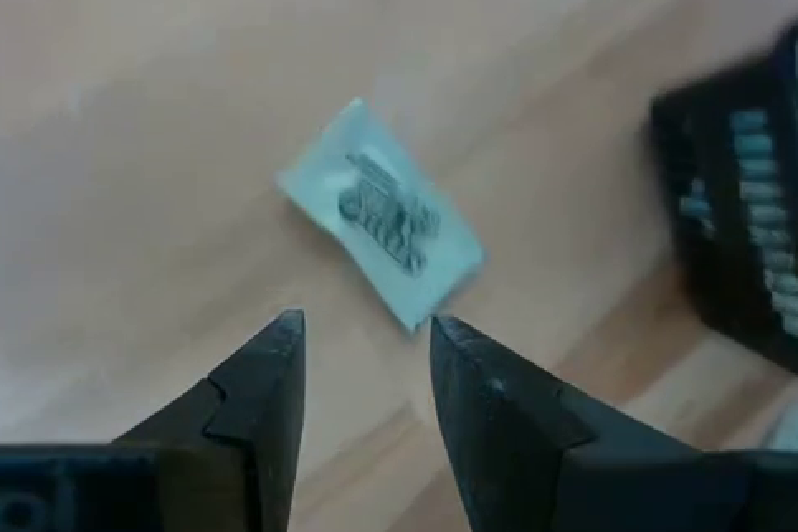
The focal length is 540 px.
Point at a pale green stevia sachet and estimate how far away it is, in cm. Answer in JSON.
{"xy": [357, 185], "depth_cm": 15.4}
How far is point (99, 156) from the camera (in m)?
0.136
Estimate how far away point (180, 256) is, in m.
0.145
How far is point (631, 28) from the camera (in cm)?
18.0
